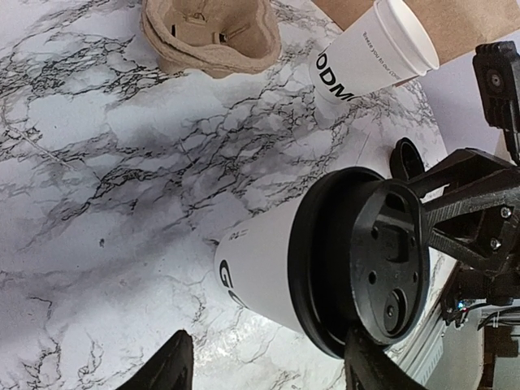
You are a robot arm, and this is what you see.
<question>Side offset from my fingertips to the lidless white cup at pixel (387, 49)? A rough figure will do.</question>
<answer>11 cm right</answer>
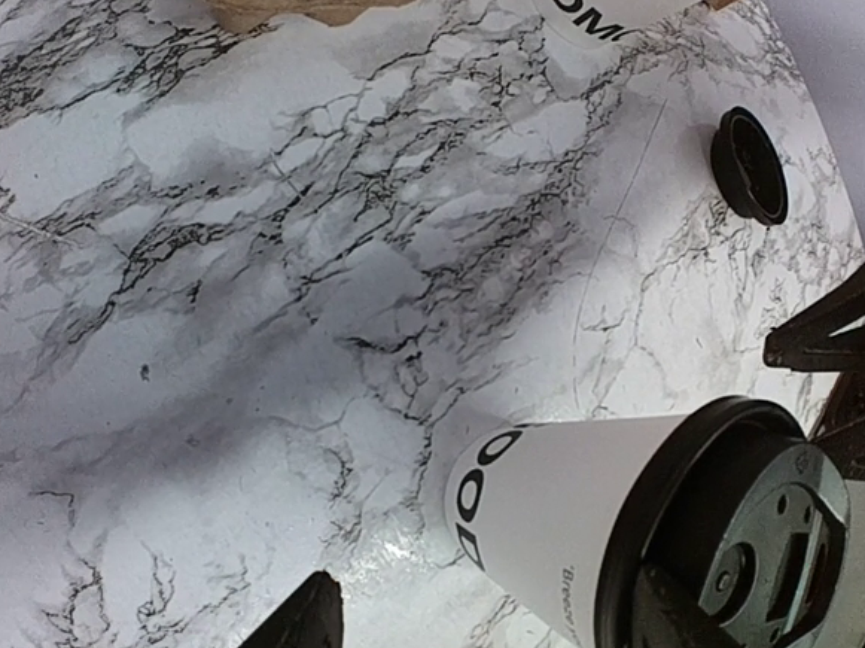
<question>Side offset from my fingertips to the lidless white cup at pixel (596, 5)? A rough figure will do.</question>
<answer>6 cm right</answer>
